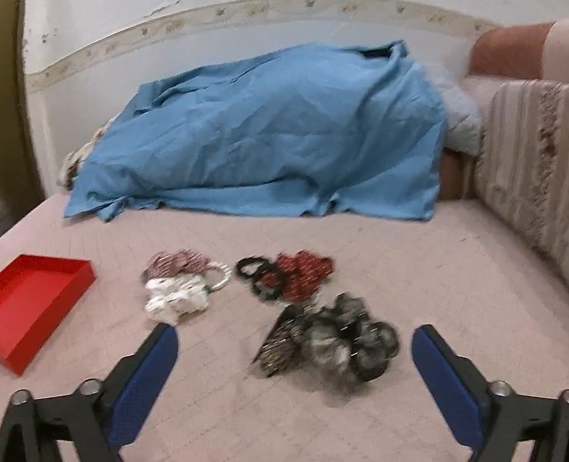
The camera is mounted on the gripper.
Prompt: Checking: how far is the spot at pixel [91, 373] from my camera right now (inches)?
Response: About 10.0 in

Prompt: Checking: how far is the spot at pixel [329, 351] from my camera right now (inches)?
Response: About 9.9 in

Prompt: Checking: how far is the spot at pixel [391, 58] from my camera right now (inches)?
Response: About 25.2 in

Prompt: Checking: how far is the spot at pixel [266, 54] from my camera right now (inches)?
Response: About 31.7 in

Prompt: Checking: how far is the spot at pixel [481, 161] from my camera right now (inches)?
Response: About 22.9 in

